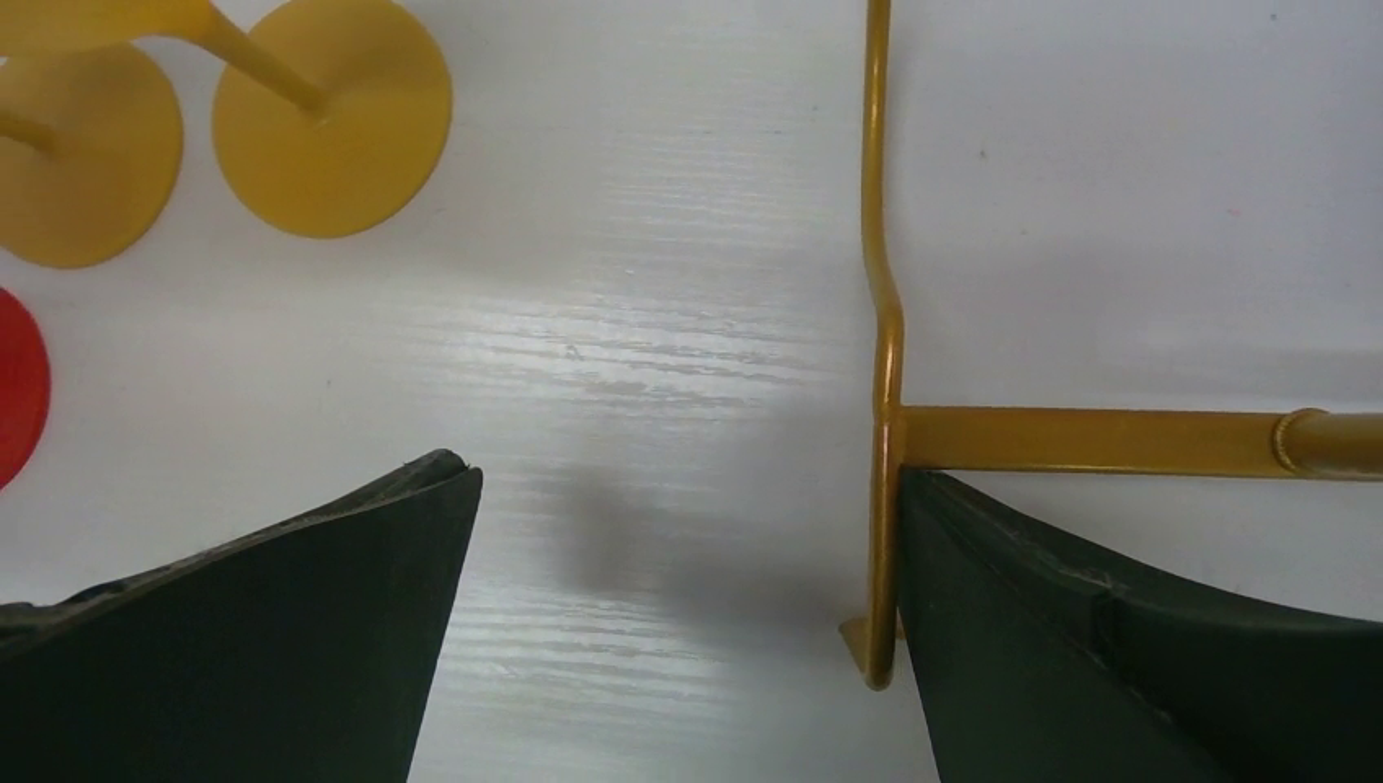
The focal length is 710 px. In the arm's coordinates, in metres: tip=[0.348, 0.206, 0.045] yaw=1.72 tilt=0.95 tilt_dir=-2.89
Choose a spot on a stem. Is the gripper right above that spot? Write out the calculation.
Stem: at (222, 39)
Spot straight below the gripper: (696, 467)
Gap right in the picture ≈ -0.105 m
Gap up in the picture ≈ 0.099 m
Picture right, in the arm's axes = (cos(yaw), sin(yaw)) = (cos(1.72), sin(1.72)) = (-0.149, 0.989)
Picture up, in the arm's axes = (-sin(yaw), cos(yaw)) = (-0.989, -0.149)
Move = gap right × picture right + gap up × picture up = -0.105 × (-0.149, 0.989) + 0.099 × (-0.989, -0.149) = (-0.082, -0.119) m
Target = tip + move = (0.348, 0.206) + (-0.082, -0.119) = (0.266, 0.087) m
Length of the move = √((-0.082)² + (-0.119)²) = 0.145 m
Lined up (within 0.02 m)? 0.145 ≥ 0.02, so no
